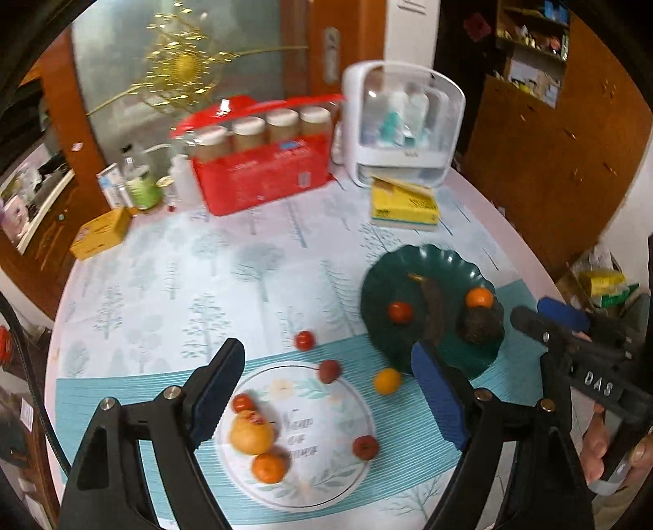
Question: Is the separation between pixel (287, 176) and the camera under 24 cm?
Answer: No

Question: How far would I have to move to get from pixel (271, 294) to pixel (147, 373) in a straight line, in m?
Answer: approx 0.239 m

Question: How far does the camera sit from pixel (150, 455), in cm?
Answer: Maybe 21.4 cm.

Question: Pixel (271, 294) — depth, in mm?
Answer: It's roughly 379 mm from the lens.

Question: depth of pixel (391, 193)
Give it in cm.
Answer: Maybe 44.0 cm.

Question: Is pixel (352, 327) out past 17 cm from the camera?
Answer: Yes

